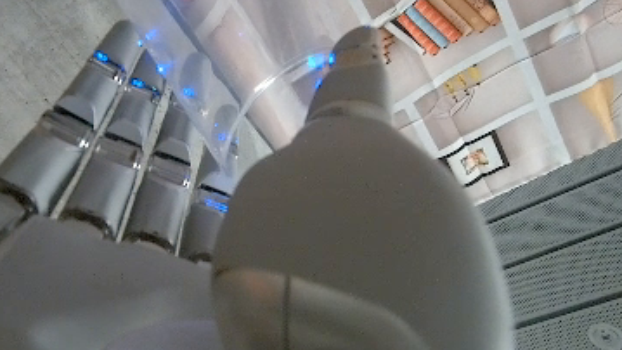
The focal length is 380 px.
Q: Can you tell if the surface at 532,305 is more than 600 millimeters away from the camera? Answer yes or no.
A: Yes
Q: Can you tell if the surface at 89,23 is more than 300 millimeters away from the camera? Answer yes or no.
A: Yes
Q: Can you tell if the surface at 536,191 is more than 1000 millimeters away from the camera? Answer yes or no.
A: Yes
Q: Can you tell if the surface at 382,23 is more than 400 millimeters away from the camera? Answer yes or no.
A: Yes
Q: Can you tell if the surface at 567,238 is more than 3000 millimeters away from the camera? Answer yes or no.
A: No
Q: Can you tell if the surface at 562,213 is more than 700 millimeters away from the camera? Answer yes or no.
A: Yes
